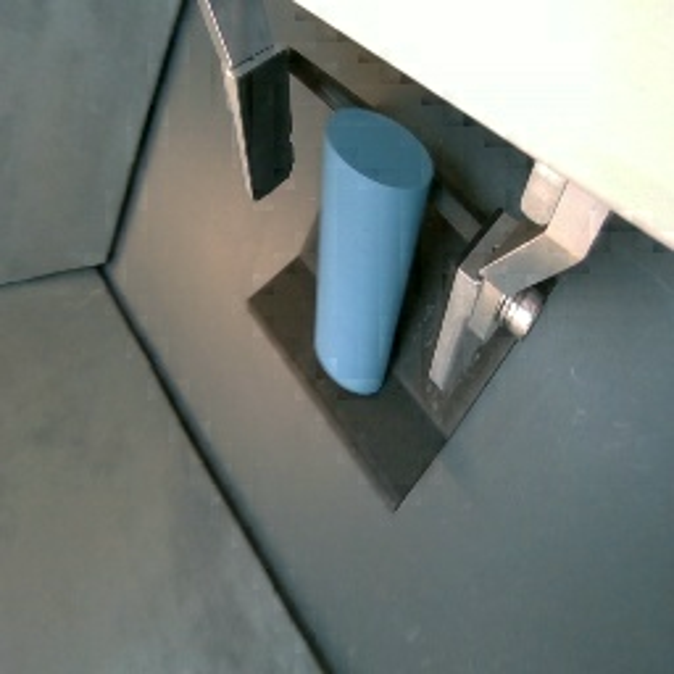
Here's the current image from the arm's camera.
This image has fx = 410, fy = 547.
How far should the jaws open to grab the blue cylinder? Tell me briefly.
About 1.5 inches, judging by the image.
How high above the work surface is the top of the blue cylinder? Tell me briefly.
Its top is 3.4 inches up.
